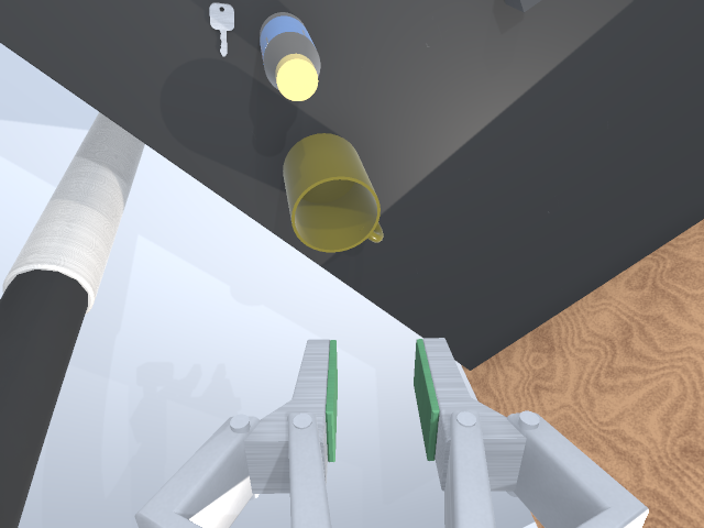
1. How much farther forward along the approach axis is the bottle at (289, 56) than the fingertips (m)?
That'd be 0.241 m.
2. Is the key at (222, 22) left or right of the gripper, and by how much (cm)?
That's 11.8 cm left.
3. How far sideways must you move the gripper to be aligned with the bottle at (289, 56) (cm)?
For the bottle at (289, 56): 5.1 cm left.
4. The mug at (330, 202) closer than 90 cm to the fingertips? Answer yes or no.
Yes
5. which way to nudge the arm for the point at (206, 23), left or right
Left.
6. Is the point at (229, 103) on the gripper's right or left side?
It's left for the point at (229, 103).
